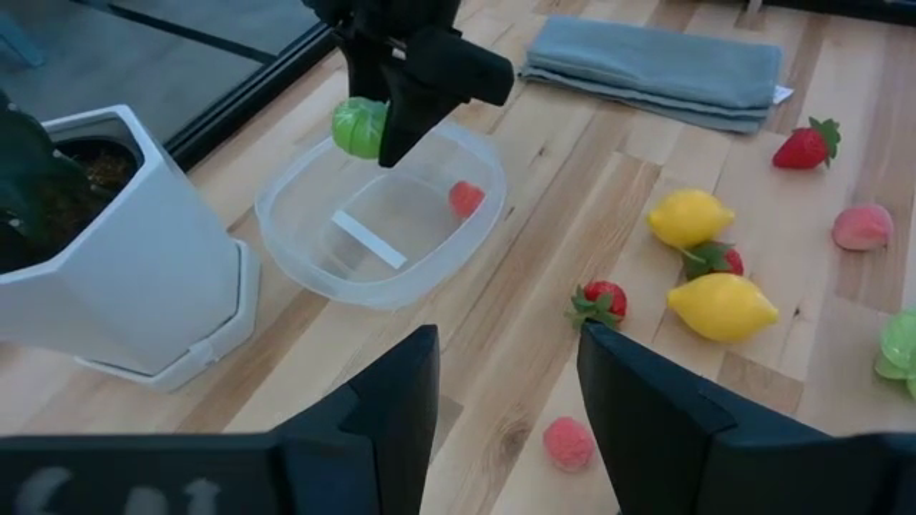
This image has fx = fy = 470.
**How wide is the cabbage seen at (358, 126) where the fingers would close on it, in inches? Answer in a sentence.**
The width of the cabbage seen at (358, 126) is 1.5 inches.

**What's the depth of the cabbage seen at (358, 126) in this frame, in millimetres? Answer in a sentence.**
In this image, the depth of the cabbage seen at (358, 126) is roughly 329 millimetres.

